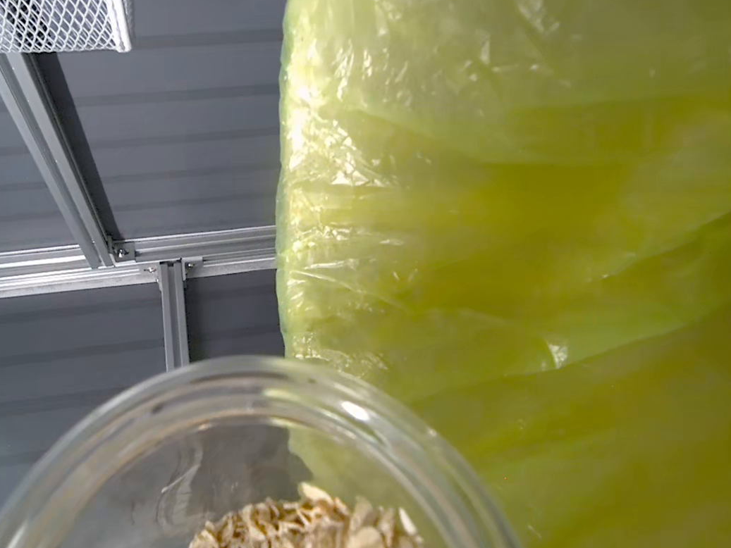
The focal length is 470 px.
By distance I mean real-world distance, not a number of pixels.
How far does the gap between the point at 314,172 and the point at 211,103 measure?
32.6 cm

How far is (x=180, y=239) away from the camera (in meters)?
0.61

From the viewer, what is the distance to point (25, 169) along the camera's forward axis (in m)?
0.42

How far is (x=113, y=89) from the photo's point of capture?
382mm

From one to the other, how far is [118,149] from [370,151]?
40.4 centimetres

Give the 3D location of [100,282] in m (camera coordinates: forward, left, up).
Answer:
(0.581, 0.359, -0.011)

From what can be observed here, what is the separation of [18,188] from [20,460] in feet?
0.98

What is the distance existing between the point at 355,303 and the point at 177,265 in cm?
50.8

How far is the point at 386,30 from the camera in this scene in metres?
0.11

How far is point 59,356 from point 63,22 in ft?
1.55

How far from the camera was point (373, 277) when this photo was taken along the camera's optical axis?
16.8 centimetres

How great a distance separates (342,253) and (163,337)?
19.82 inches

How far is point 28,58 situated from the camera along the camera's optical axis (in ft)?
1.04

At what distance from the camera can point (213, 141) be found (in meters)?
0.47

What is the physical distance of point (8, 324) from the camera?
53.1 cm

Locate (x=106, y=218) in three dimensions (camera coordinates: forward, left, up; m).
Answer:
(0.531, 0.319, 0.065)

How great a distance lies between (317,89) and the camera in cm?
13.2

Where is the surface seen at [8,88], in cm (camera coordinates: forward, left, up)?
(31.7, 27.3, 13.4)
